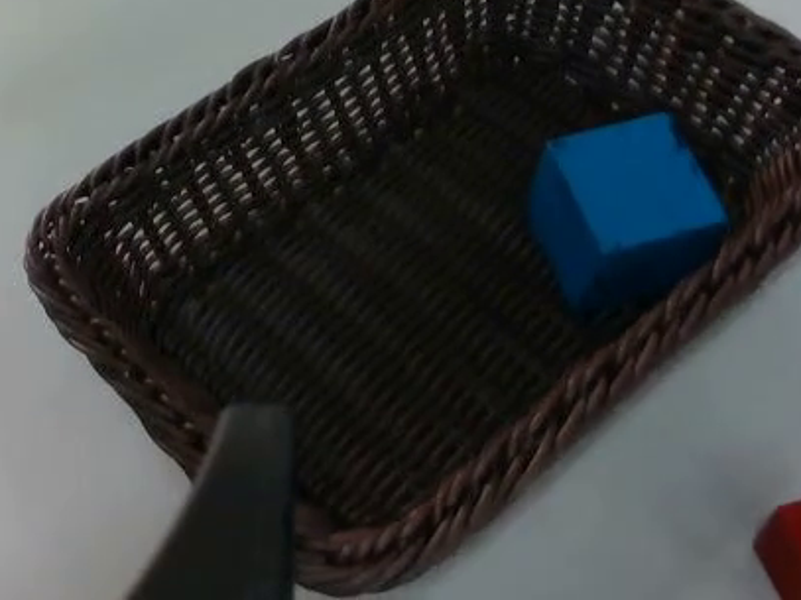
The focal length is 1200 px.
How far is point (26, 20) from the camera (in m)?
0.606
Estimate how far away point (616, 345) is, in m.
0.397
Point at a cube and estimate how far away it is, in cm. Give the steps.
Position in the image: (626, 205)
Edge pixels: (543, 251), (704, 173)
Size in pixels = √((704 − 543)² + (251 − 173)²) = 179 px
True size ≈ 6.7 cm
Depth = focal length × true size / size in pixels = 1200 × 6.7 / 179 = 44.9 cm
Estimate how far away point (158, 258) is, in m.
0.482
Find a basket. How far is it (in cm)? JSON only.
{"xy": [61, 248], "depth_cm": 43.7}
